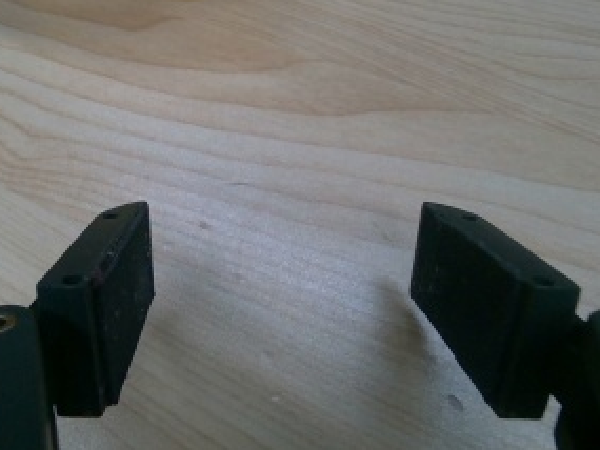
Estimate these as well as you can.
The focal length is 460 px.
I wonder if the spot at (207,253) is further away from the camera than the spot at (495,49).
no
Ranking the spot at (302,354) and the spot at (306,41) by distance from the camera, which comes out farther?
the spot at (306,41)
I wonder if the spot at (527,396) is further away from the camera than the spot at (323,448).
no
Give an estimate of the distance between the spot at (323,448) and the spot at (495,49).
13.7 cm
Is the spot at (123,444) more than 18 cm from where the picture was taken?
no
